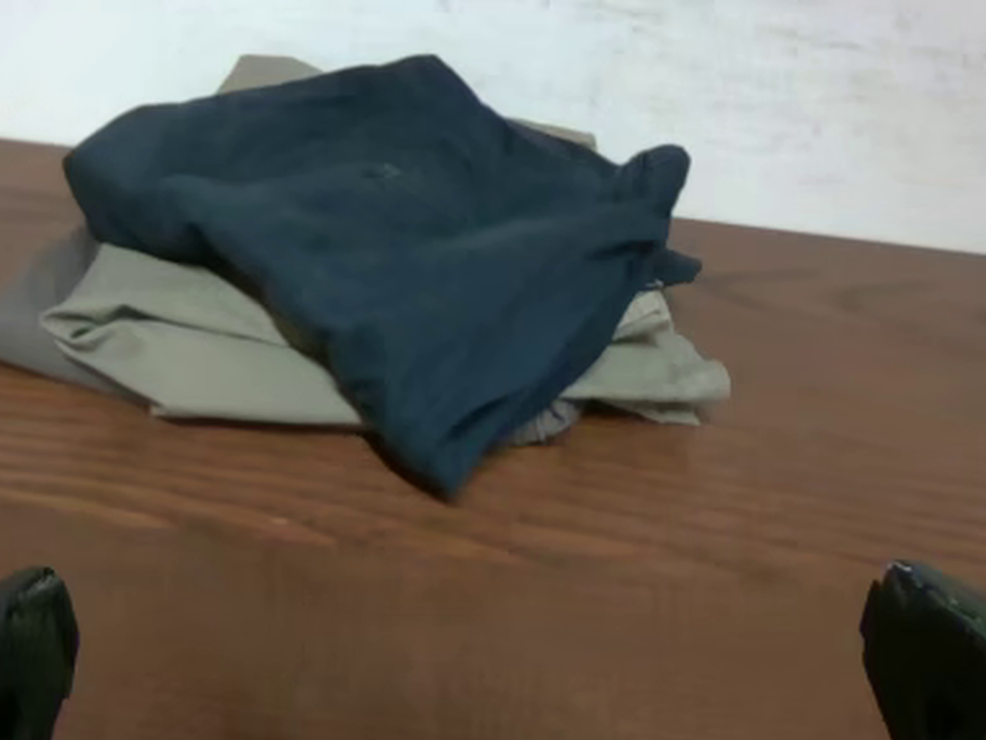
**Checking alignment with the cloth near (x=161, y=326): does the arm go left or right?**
left

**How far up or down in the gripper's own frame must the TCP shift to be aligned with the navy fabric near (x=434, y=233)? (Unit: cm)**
6.9 down

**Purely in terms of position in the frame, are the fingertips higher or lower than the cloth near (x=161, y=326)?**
lower

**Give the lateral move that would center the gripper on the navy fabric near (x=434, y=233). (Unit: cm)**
1.8 to the left

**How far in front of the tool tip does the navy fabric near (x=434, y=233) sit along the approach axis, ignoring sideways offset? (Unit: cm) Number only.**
30.4

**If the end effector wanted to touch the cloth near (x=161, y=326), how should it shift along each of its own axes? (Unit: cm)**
13.4 to the left / 9.1 down / 25.0 forward

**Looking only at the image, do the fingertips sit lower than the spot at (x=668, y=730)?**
no

